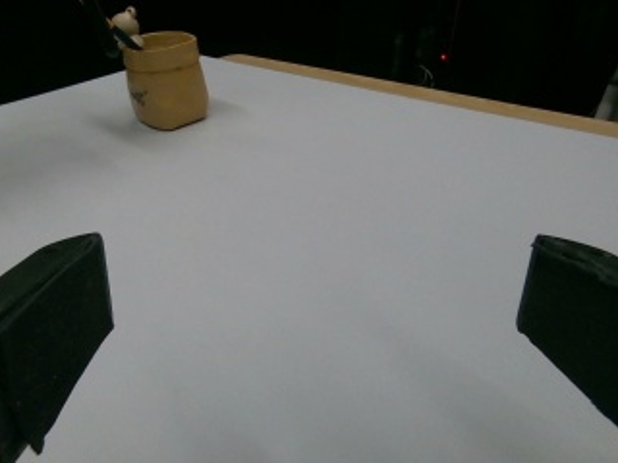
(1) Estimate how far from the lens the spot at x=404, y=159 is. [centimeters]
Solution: About 33.9 cm
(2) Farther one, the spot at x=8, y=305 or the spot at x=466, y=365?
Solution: The spot at x=466, y=365
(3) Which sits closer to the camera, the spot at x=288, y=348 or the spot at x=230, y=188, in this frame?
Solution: The spot at x=288, y=348
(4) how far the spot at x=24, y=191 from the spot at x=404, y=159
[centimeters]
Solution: About 30.2 cm
